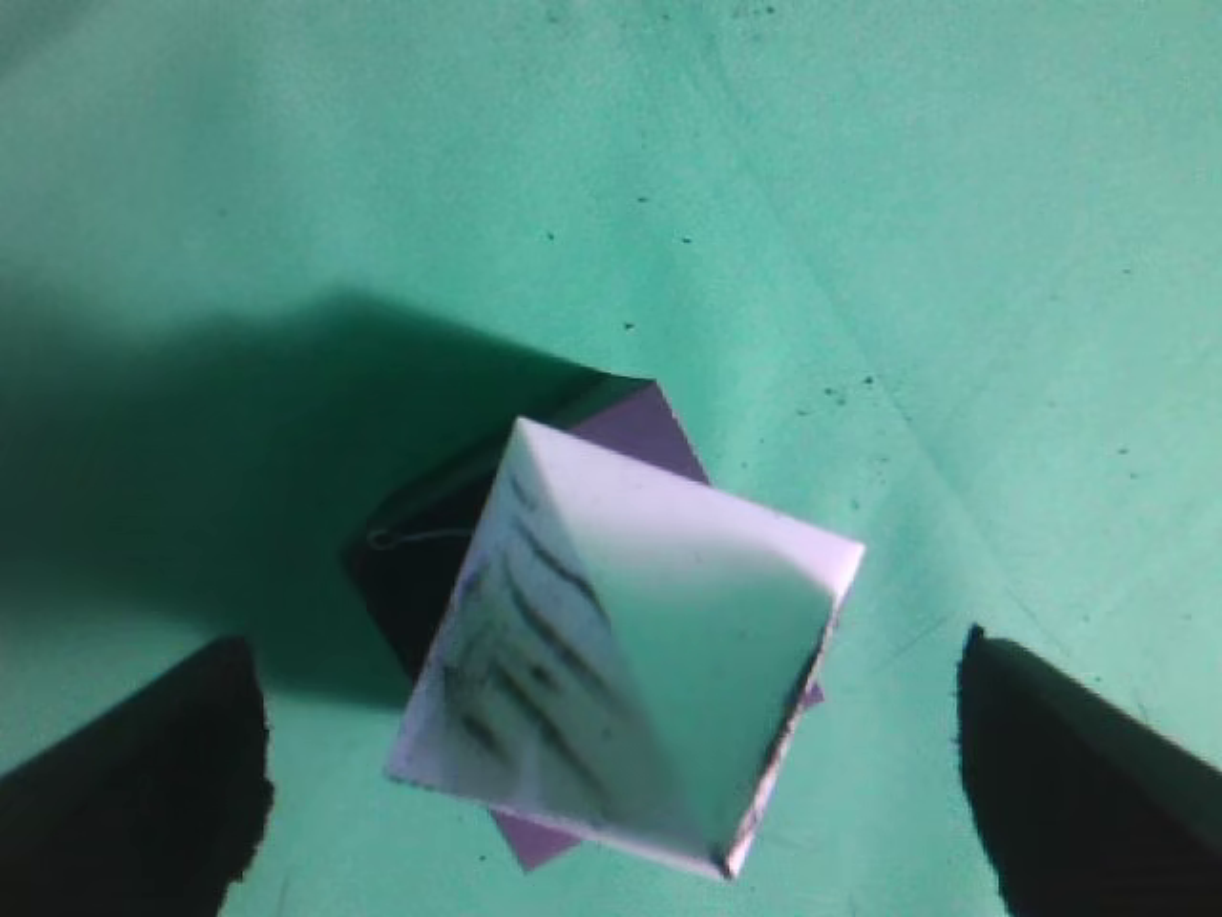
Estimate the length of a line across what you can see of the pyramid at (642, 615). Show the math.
Physical size ≈ 4.9 cm
Endpoints: (561, 832), (693, 481)
Size in the image = √((693 - 561)² + (832 - 481)²) = 375 px
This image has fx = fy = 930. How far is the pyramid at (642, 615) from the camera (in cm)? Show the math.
Depth = focal length · physical size / size in the image = 930 · 4.9 / 375 = 12.2 cm
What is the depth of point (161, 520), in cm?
21.6
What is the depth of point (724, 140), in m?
0.225
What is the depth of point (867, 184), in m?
0.229
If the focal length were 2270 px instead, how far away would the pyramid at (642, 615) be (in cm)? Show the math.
Depth = focal length · physical size / size in the image = 2270 · 4.9 / 375 = 29.7 cm
